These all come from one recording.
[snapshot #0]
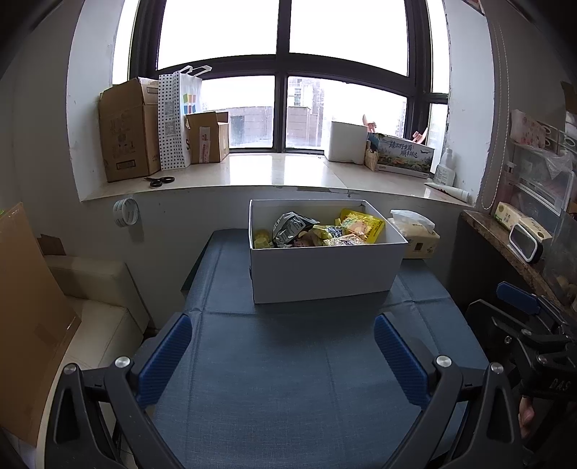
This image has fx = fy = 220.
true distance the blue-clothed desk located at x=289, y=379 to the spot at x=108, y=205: 727mm
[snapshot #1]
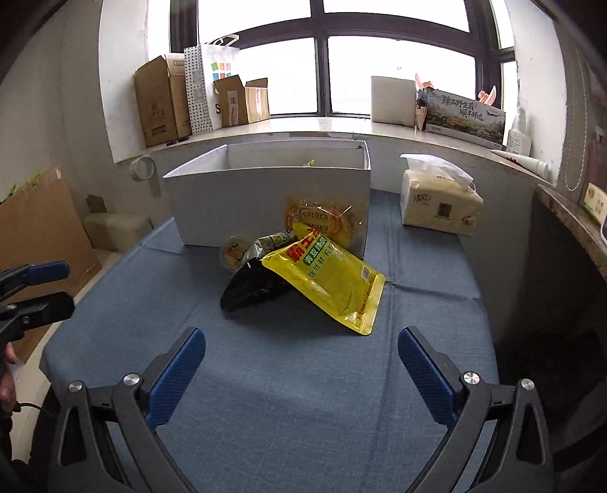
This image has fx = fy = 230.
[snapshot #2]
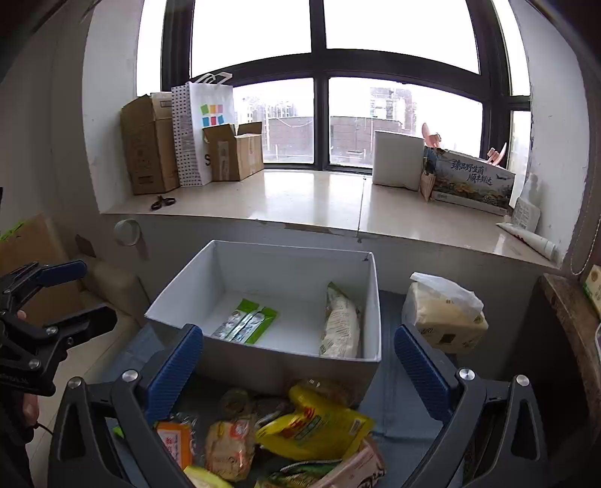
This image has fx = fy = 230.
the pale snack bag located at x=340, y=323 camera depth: 327mm
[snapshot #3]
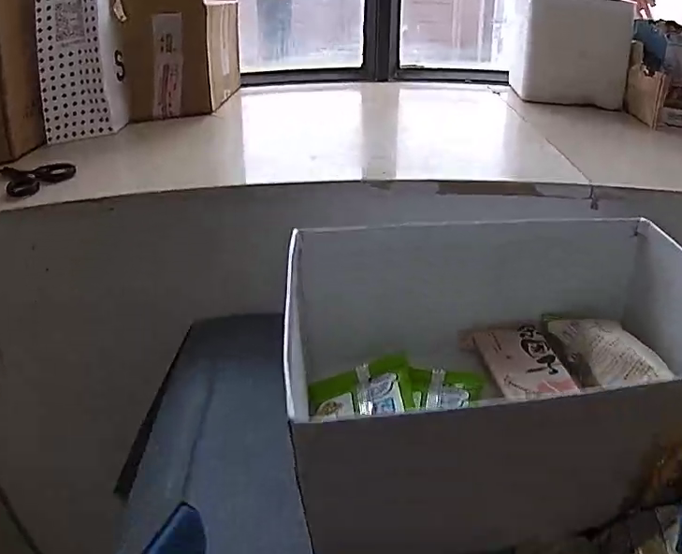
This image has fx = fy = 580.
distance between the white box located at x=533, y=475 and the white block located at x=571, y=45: 706mm
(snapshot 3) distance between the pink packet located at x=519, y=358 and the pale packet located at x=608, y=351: 70mm
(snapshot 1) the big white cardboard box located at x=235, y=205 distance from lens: 288mm
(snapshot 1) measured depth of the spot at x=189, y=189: 285mm
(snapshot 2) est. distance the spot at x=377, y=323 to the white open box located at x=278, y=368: 122mm
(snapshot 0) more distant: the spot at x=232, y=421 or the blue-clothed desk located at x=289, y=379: the blue-clothed desk located at x=289, y=379
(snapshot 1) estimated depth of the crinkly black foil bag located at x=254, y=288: 231mm
